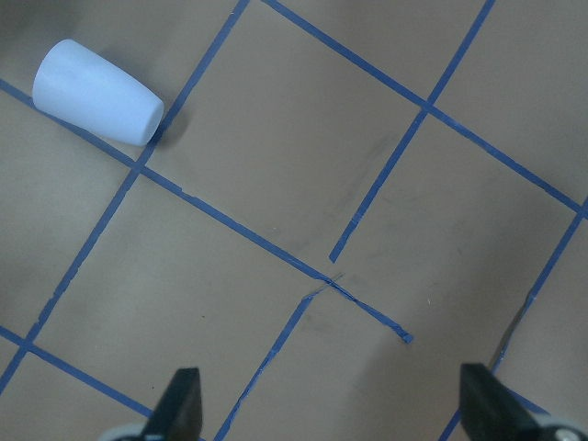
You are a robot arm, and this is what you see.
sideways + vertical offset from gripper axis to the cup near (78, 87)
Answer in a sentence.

The alignment correction needed for the cup near (78, 87) in the gripper frame is 8.7 in to the left and 6.2 in up.

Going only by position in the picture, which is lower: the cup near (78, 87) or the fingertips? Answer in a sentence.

The fingertips are lower in the picture.

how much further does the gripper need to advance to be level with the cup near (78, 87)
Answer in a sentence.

For the fingertips to be even with the cup near (78, 87), the arm must advance 10.5 in.

